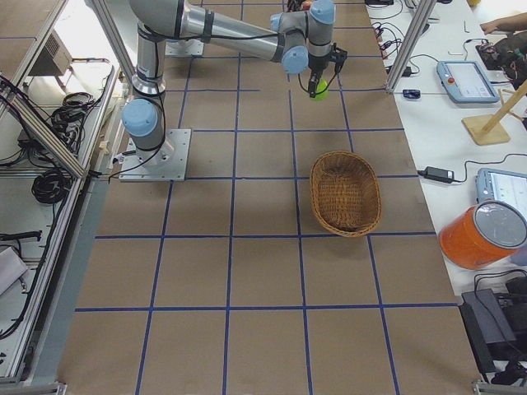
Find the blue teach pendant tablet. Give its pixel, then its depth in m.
(464, 82), 1.520 m
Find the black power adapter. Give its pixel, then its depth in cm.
(433, 174), 125.4 cm
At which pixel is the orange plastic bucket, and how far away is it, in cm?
(483, 234), 92.0 cm
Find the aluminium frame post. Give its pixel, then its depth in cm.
(422, 17), 109.8 cm
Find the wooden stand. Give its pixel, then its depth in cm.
(485, 130), 137.1 cm
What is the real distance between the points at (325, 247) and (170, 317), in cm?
54.7
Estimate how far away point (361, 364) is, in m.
0.87
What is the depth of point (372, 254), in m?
1.03
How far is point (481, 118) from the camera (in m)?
1.42
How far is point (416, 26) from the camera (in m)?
1.14
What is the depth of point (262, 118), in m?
1.34
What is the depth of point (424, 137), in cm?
137.8
